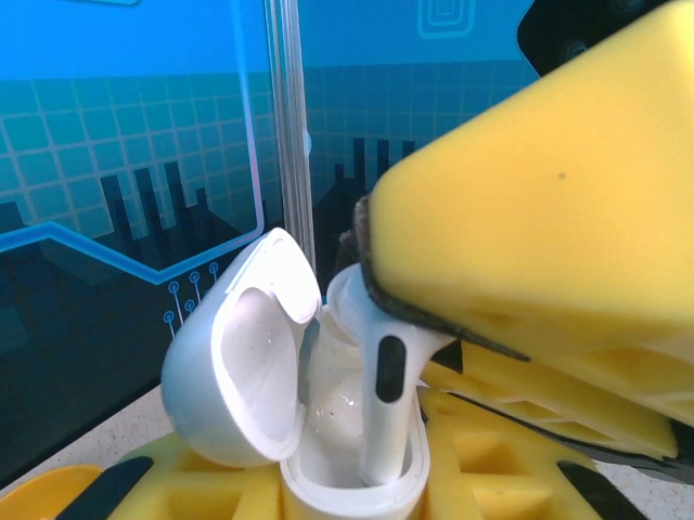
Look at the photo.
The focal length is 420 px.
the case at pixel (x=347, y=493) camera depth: 5 centimeters
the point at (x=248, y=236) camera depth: 70 centimeters
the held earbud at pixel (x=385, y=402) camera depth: 5 centimeters
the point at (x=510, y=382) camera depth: 6 centimeters
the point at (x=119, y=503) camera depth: 5 centimeters
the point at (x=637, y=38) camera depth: 4 centimeters
